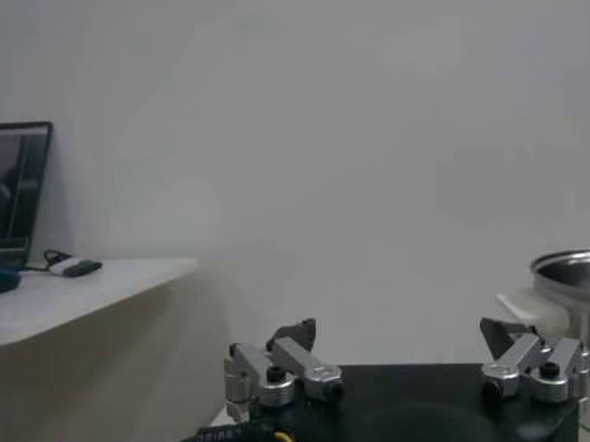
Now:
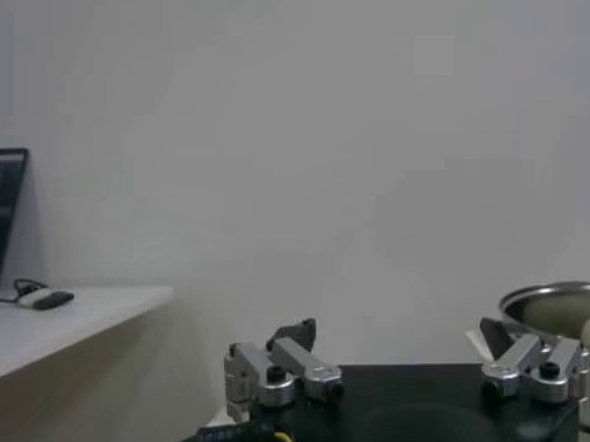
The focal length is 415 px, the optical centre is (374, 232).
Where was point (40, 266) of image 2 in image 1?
[69, 236]
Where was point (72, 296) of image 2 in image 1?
[99, 264]
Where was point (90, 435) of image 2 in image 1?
[121, 402]
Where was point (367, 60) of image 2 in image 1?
[387, 23]
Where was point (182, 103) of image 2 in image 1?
[200, 72]
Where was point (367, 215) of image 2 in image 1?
[389, 184]
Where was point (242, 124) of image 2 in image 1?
[261, 92]
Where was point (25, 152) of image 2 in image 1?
[49, 126]
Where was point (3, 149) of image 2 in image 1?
[25, 123]
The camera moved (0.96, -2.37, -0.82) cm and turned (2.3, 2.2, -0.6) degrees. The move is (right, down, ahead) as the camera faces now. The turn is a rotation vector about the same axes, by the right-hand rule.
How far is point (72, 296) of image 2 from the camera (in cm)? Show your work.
Same point in image 1: (99, 264)
Lens distortion: small
With the camera's turn undone = (99, 264) rotated by (-2.3, -2.2, 0.6) degrees = (74, 279)
Parallax in y = 279 − 296 = -17 px
Pixels from centre = 279 − 232 = 47 px
Depth = (focal length × move down − pixels from centre × move ahead) / parallax = (415 × (-2.37) − 47 × (-0.82)) / (-17) = (-983.55 − (-38.54)) / (-17) = -945.01 / (-17) = 55.6 cm
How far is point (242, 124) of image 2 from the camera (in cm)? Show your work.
Same point in image 1: (261, 92)
Lens distortion: small
With the camera's turn undone = (261, 92) rotated by (-2.3, -2.2, 0.6) degrees = (247, 108)
Parallax in y = 108 − 124 = -16 px
Pixels from centre = 108 − 232 = -124 px
Depth = (focal length × move down − pixels from centre × move ahead) / parallax = (415 × (-2.37) − (-124) × (-0.82)) / (-16) = (-983.55 − 101.68) / (-16) = -1085.23 / (-16) = 67.8 cm
